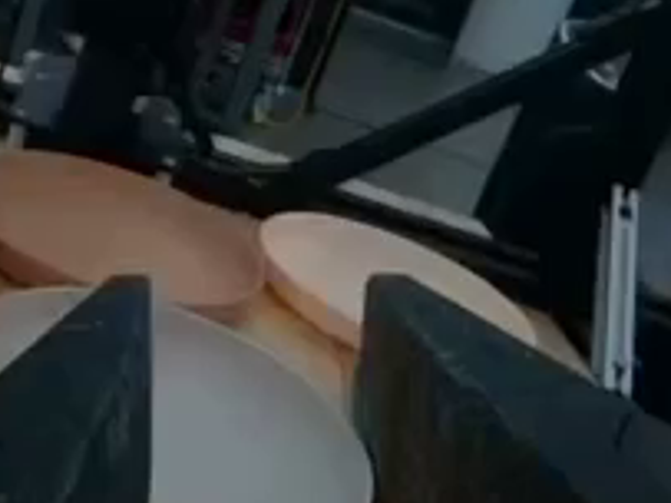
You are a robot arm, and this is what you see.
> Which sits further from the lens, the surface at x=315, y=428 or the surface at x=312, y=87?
the surface at x=312, y=87
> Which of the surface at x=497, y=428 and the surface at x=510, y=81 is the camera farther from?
the surface at x=510, y=81
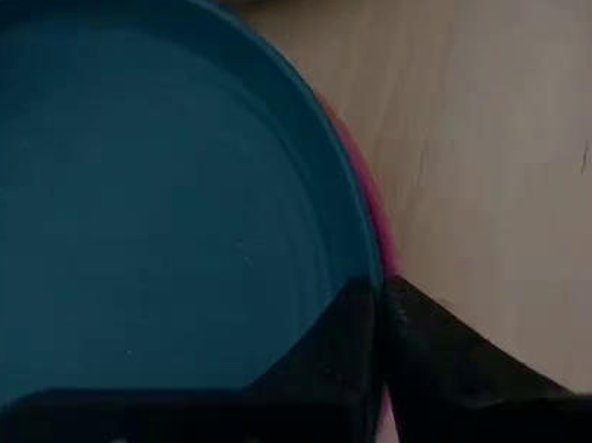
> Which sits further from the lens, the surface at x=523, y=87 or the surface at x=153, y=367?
the surface at x=523, y=87
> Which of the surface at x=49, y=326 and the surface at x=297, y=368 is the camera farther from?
the surface at x=49, y=326
